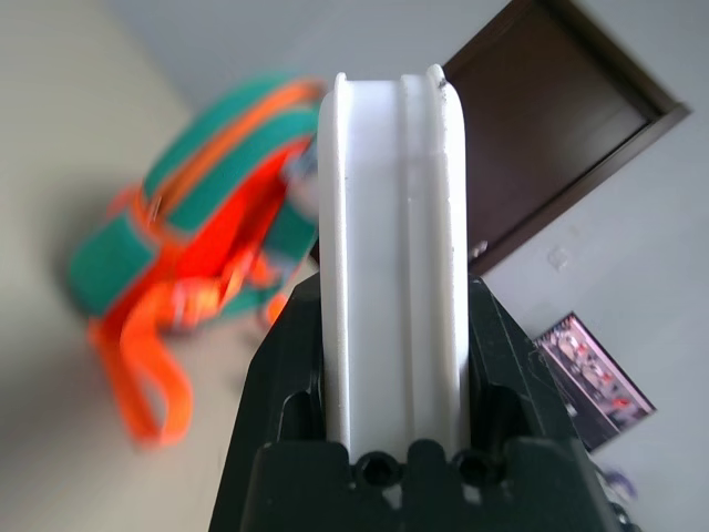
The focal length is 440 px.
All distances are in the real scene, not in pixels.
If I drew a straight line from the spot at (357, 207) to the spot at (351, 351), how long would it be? My estimate is 1.1 in.
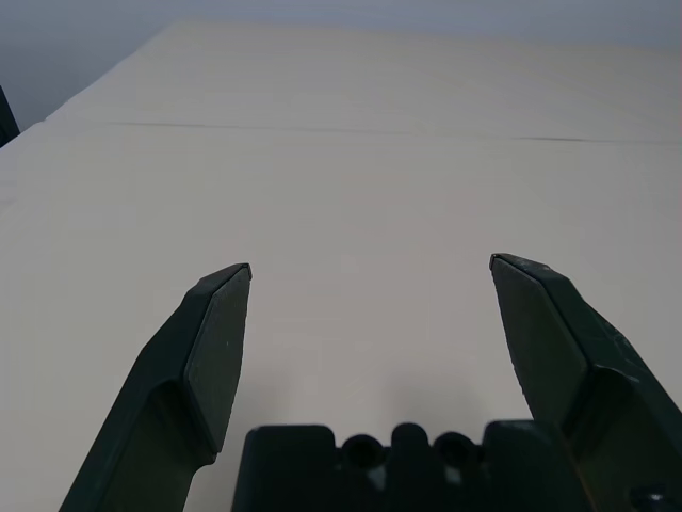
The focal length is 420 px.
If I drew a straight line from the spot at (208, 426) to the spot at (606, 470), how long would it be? My estimate is 2.9 in.
